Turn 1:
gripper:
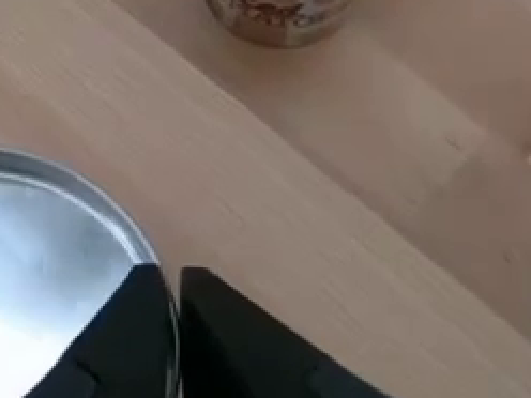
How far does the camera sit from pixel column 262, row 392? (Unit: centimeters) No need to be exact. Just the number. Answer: 7
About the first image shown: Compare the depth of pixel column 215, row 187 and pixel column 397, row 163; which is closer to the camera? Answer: pixel column 215, row 187
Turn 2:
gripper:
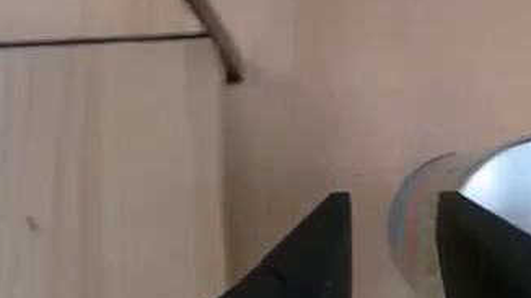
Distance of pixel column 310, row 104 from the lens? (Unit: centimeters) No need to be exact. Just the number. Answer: 23
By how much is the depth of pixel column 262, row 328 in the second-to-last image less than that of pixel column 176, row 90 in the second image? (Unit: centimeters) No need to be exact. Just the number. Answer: 12
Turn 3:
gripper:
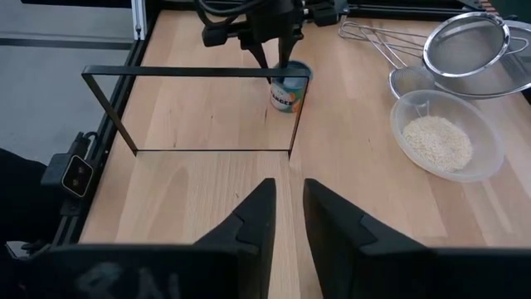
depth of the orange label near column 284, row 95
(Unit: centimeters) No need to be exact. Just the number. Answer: 42
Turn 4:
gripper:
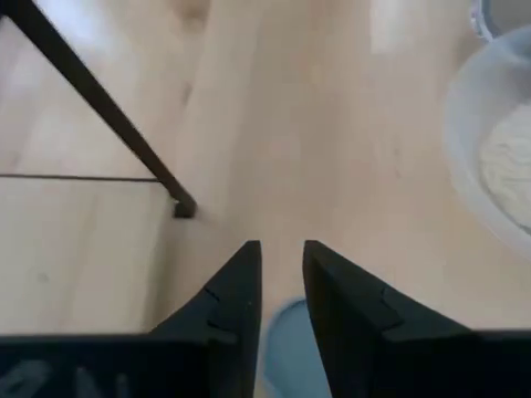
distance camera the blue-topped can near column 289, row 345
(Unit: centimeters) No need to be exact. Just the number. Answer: 21
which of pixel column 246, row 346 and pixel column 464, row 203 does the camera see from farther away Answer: pixel column 464, row 203
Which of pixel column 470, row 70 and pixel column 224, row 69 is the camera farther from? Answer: pixel column 224, row 69
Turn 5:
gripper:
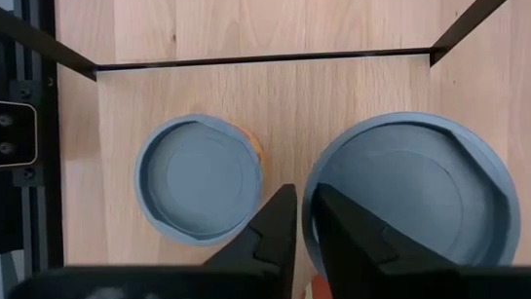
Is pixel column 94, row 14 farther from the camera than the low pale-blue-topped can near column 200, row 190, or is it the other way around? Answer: pixel column 94, row 14
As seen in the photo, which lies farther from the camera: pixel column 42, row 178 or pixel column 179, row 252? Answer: pixel column 42, row 178
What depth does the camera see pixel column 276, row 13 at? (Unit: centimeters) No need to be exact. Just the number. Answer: 22
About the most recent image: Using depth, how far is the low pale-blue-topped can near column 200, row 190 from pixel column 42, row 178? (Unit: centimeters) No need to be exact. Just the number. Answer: 16
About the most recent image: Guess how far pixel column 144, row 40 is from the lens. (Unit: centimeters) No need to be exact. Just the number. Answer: 23
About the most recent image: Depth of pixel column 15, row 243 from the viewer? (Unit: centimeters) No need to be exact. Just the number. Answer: 25
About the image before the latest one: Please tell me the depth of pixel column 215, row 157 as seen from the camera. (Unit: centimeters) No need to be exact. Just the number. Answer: 27
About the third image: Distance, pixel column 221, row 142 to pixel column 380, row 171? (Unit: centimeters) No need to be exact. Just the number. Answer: 24
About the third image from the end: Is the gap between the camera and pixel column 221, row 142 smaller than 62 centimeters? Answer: yes
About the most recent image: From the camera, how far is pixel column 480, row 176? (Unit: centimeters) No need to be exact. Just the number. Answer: 9
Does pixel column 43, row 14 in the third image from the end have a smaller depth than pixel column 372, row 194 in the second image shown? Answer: no
